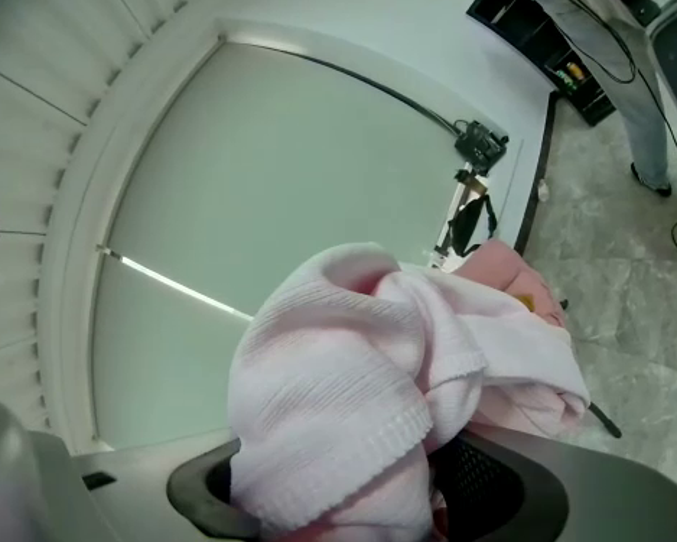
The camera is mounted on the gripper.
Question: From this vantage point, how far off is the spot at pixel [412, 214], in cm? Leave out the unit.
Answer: 128

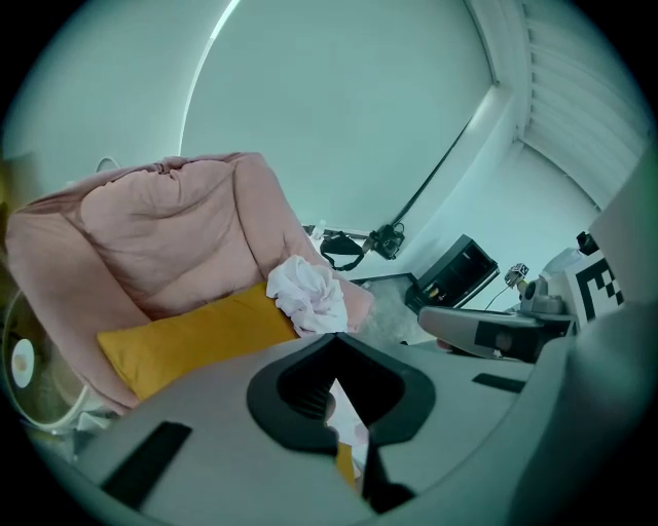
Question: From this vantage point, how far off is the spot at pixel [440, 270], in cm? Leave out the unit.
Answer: 147

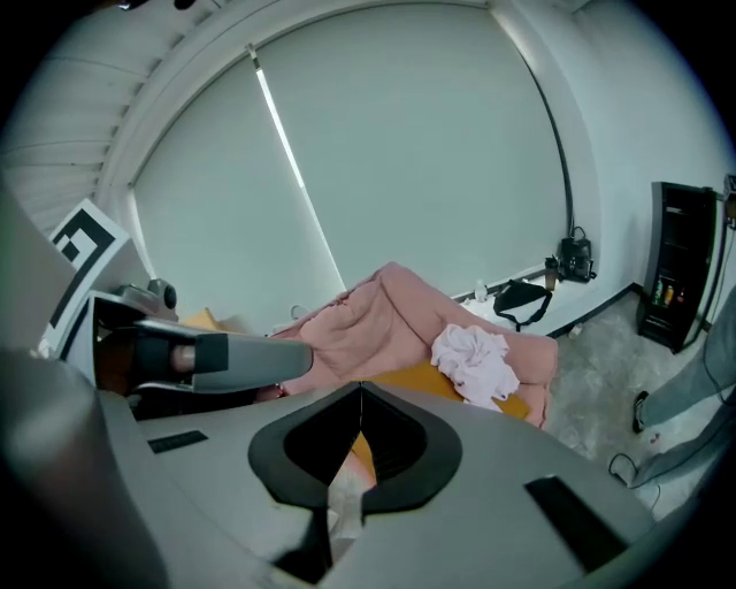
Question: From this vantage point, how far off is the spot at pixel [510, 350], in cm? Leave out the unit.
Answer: 45

